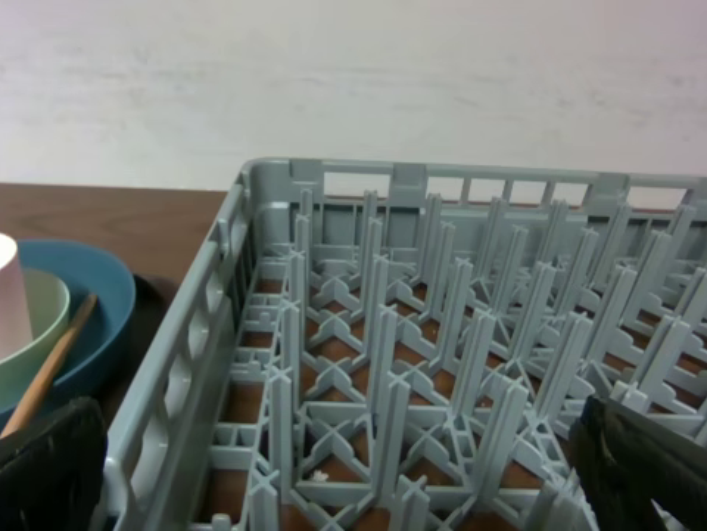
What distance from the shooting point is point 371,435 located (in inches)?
10.92

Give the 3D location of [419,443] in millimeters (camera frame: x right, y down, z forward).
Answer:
(36, 99, 268)

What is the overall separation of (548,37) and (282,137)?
31.7 centimetres

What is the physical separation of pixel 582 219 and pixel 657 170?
0.265 metres

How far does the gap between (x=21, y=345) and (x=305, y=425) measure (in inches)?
7.35

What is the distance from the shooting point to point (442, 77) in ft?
1.786

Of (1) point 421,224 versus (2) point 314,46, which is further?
(2) point 314,46

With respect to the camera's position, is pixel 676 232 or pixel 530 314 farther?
pixel 676 232

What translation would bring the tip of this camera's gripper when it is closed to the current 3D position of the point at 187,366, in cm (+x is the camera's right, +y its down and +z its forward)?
(-7.8, 1.6, 14.0)

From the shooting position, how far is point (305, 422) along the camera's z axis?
0.908 feet

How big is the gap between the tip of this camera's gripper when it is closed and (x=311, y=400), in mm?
214

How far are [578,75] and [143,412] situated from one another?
1.860 ft

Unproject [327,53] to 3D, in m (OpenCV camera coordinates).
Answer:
(-0.029, -0.234, 0.527)

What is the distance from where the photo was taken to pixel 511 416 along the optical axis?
0.225 m

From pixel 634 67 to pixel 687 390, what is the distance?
1.258ft

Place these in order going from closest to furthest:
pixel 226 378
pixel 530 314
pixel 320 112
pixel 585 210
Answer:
pixel 226 378, pixel 530 314, pixel 585 210, pixel 320 112

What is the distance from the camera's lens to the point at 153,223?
522mm

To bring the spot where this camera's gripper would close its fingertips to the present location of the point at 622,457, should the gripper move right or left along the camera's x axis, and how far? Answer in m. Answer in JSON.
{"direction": "right", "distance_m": 0.050}

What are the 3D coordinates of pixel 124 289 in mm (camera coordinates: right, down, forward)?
(-168, 18, 342)

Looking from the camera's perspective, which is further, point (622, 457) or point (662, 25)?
point (662, 25)

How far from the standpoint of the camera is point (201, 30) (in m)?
0.510

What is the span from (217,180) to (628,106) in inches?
19.71

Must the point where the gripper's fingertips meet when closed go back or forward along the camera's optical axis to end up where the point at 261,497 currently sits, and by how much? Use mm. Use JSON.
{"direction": "forward", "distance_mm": 124}

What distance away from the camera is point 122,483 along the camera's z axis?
0.530 feet

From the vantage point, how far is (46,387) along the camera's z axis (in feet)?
0.785

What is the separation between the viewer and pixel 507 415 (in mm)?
225

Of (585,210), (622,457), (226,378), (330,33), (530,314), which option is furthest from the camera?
(330,33)
